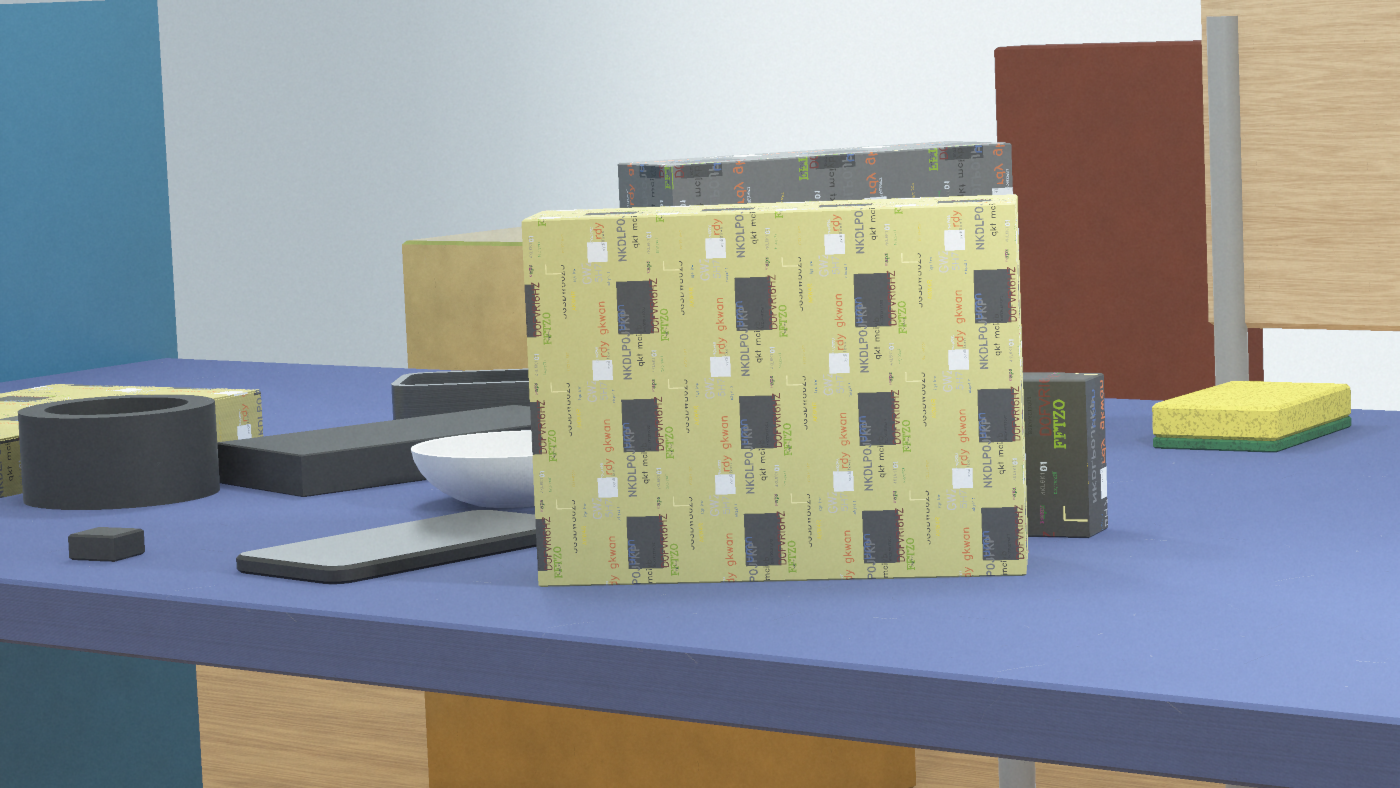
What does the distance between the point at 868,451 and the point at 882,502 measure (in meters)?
0.023

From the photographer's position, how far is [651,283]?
1.533m

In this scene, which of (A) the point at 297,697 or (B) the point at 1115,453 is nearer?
(B) the point at 1115,453

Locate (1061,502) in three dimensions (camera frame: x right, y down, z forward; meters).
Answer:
(0.165, 0.049, 1.628)

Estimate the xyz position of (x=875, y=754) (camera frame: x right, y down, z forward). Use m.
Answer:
(0.185, 0.380, 3.766)

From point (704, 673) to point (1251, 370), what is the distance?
3473 mm

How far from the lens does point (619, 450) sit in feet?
5.064

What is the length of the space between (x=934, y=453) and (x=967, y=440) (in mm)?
15

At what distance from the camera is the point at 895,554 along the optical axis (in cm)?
153.6

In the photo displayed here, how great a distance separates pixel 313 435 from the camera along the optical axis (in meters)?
1.947

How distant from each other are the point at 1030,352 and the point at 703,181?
10.027 ft

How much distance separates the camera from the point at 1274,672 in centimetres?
130.1

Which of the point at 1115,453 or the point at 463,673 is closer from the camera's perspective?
the point at 463,673

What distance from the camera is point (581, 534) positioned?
154.9cm

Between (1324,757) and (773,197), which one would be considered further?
(773,197)

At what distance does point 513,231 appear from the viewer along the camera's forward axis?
391.8 cm

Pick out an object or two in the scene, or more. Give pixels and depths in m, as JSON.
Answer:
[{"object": "phone", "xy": [394, 548], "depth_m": 1.627}, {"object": "block", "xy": [106, 544], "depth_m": 1.675}]

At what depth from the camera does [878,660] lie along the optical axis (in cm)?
135.5
